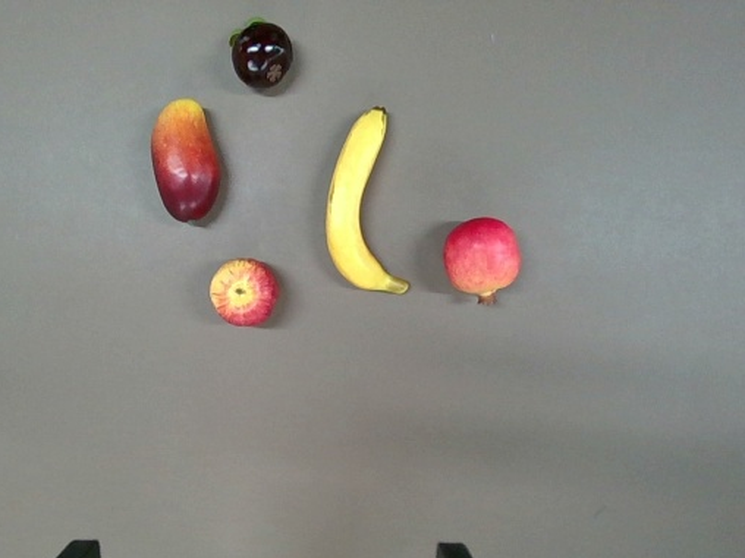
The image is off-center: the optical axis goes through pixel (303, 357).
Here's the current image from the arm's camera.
**Where would the apple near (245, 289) be in the camera's coordinate system (x right, y down, z forward)? Give x, y, z in centimetres.**
[-5.9, -7.0, 57.8]

**Estimate the camera-relative 3D coordinates of the banana. Units: centimetres. Axes: x right, y down, z forward.**
[5.1, -10.5, 59.4]

**Taking the camera as the origin, where is the pomegranate? Express it as x, y, z in centimetres along x right, y down, z forward.**
[17.2, -10.3, 55.4]

